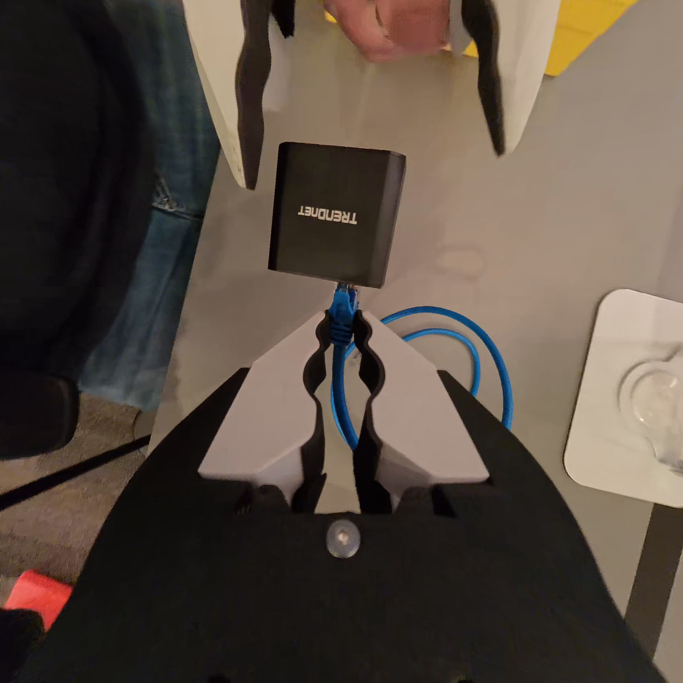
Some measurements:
Please tell me whether the point at x=114, y=349 or the point at x=435, y=373 is farther from the camera.
The point at x=114, y=349
Is the point at x=254, y=402 farther from the camera than the point at x=623, y=557, or is it the other way around?
The point at x=623, y=557
Can you measure the point at x=656, y=394 to the point at x=114, y=349?
0.607 m
Estimate the real-world distance between the point at x=317, y=364 and the point at x=183, y=197.
0.326 m
Estimate the distance from the camera to the point at x=183, y=197.
0.323 m
Depth to the point at x=656, y=394, please.
0.319 m
How far off is the point at x=317, y=364 from whoever took this picture?
0.103 m
